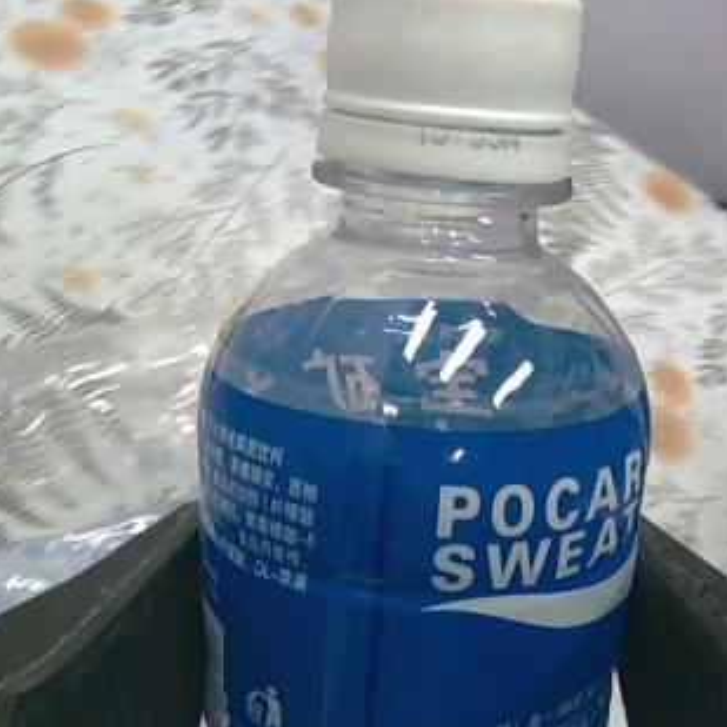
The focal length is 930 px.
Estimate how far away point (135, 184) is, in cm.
47.5
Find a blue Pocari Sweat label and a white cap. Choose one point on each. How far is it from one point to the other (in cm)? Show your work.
Blue Pocari Sweat label: at (422, 537), depth ≈ 10.3 cm
White cap: at (448, 69), depth ≈ 10.2 cm
Gap across the image ≈ 5.2 cm
Depth gap = 10.3 - 10.2 = 0.1 cm
Distance = sqrt(gap across the image^2 + depth gap^2) = sqrt(5.2^2 + 0.1^2) = 5.2 cm
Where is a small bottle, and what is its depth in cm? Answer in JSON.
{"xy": [76, 415], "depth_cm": 39.5}
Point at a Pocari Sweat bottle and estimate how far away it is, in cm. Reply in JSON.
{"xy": [427, 415], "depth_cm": 10.2}
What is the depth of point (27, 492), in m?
0.369
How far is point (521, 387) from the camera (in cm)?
10.5
